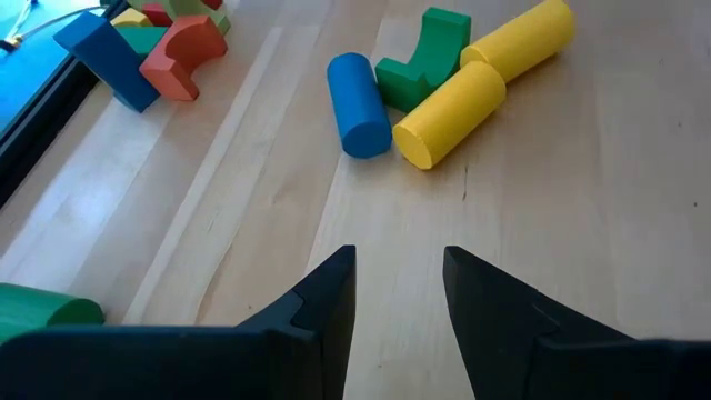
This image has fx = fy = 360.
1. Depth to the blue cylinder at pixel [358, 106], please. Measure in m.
0.195 meters
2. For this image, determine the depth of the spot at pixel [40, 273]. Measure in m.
0.218 meters
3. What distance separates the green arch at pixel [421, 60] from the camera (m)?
0.217 meters
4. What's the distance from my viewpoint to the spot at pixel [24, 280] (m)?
0.217 meters
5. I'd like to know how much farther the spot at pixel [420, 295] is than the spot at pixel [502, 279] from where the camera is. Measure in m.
0.086 meters
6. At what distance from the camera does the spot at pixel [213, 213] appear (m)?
0.214 meters
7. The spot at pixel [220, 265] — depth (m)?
0.196 meters
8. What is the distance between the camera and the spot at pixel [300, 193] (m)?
0.208 meters
